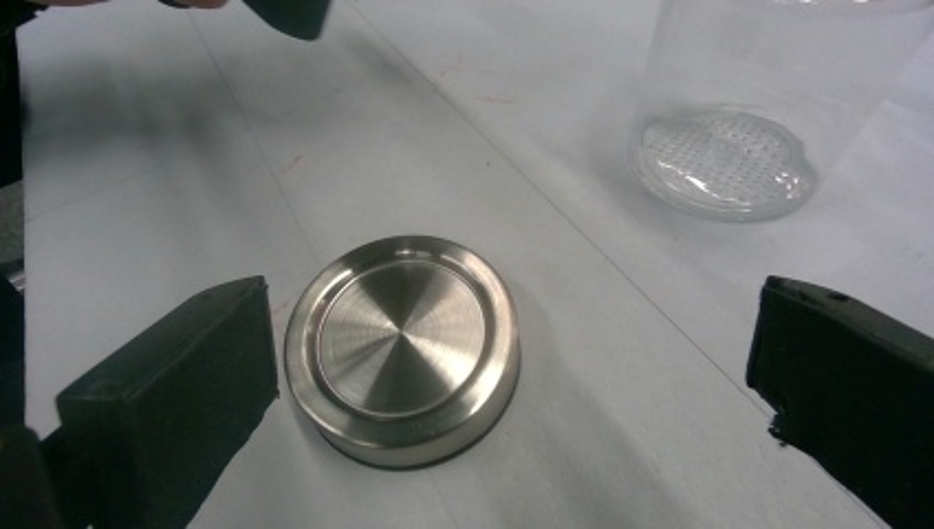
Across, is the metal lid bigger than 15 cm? No
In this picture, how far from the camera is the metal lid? Around 14.5 cm
